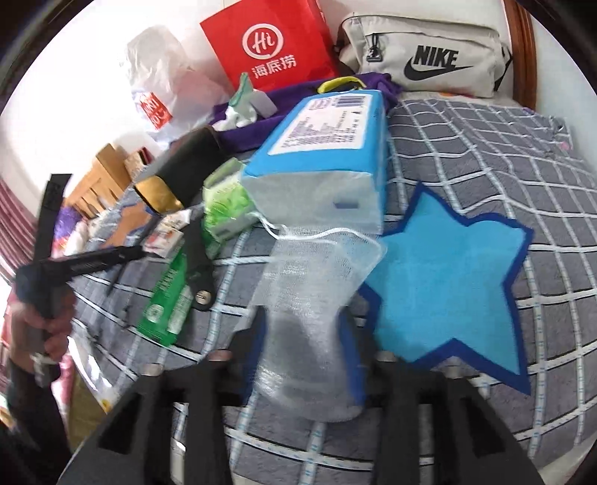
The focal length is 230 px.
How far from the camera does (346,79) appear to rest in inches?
10.97

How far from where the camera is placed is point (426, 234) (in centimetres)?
13.6

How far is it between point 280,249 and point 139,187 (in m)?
0.229

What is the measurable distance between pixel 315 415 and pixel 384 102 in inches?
11.56

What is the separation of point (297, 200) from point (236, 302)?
7.9 centimetres

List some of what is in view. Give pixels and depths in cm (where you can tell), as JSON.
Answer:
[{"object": "blue tissue pack", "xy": [324, 149], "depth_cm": 13.1}, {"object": "white mesh pouch", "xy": [309, 283]}]

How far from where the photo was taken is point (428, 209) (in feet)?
0.488

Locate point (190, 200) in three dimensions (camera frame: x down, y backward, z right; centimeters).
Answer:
(-6.8, -26.1, -14.3)

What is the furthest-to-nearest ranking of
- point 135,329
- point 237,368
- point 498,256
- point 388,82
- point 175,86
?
point 175,86 > point 388,82 > point 135,329 > point 498,256 > point 237,368

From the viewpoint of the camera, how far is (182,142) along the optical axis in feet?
0.838

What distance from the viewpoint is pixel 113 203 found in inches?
33.11

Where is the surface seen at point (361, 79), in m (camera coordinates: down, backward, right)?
(-0.317, -0.321, 0.106)

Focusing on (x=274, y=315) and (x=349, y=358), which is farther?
(x=274, y=315)

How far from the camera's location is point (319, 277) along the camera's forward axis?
0.466ft

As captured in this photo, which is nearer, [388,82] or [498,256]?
[498,256]

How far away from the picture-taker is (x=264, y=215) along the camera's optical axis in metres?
0.171

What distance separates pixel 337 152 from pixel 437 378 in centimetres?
12.5

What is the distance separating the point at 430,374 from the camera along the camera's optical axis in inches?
2.62
